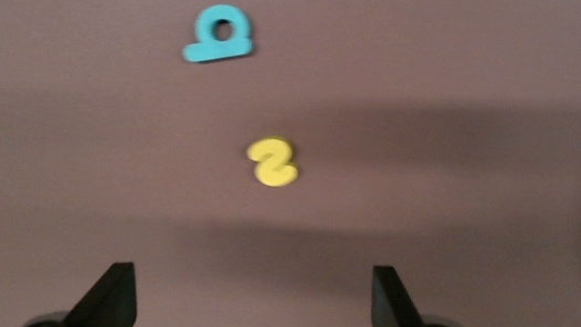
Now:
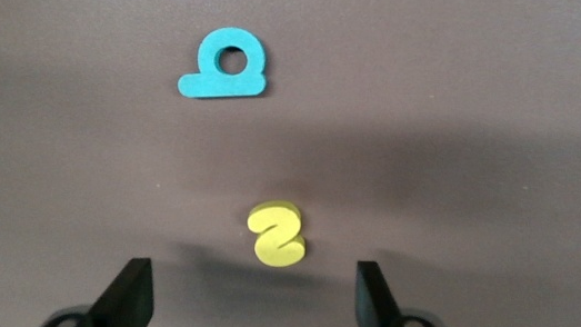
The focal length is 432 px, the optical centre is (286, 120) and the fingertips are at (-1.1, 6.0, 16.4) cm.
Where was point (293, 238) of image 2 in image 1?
[287, 163]
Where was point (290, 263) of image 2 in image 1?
[286, 182]
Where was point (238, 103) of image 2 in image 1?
[231, 63]
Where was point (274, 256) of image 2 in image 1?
[272, 177]
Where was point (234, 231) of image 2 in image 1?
[236, 162]
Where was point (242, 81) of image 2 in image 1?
[233, 45]
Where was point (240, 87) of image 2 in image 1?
[232, 50]
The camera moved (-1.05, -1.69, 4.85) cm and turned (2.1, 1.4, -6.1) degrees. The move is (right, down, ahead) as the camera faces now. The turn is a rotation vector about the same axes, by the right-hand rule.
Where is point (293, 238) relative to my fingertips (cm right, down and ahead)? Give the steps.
In image 1: (287, 163)
Lens distortion: small
Corrected for the turn = (287, 163) rotated by (-2.1, -1.4, 6.1) degrees = (271, 178)
Disparity in y = 178 − 238 = -60 px
Pixels from centre = 178 − 120 = 58 px
Depth = (focal length × move down − pixels from centre × move ahead) ÷ disparity = (432 × (-1.69) − 58 × 4.85) ÷ (-60) = (-730.08 − 281.3) ÷ (-60) = -1011.38 ÷ (-60) = 16.9 cm
Right of the camera = (x − centre x) × depth ÷ focal length = (293 − 286) × 16.9 ÷ 432 = 0.3 cm
Down from the camera = (y − centre y) × depth ÷ focal length = (238 − 120) × 16.9 ÷ 432 = 4.6 cm
Offset = (right, down, depth) − fingertips = (0.3, 4.6, 16.9) − (-1.1, 6.0, 16.4) = (1.4, -1.4, 0.5) cm
Between the fingers? maybe
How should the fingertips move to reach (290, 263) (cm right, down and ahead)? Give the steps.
In image 1: (286, 182)
Lens distortion: small
Corrected for the turn = (286, 182) rotated by (-2.1, -1.4, 6.1) degrees = (268, 197)
Disparity in y = 197 − 263 = -66 px
Pixels from centre = 197 − 120 = 77 px
Depth = (focal length × move down − pixels from centre × move ahead) ÷ disparity = (432 × (-1.69) − 77 × 4.85) ÷ (-66) = (-730.08 − 373.45) ÷ (-66) = -1103.53 ÷ (-66) = 16.7 cm
Right of the camera = (x − centre x) × depth ÷ focal length = (290 − 286) × 16.7 ÷ 432 = 0.2 cm
Down from the camera = (y − centre y) × depth ÷ focal length = (263 − 120) × 16.7 ÷ 432 = 5.5 cm
Offset = (right, down, depth) − fingertips = (0.2, 5.5, 16.7) − (-1.1, 6.0, 16.4) = (1.3, -0.5, 0.3) cm
Between the fingers? yes
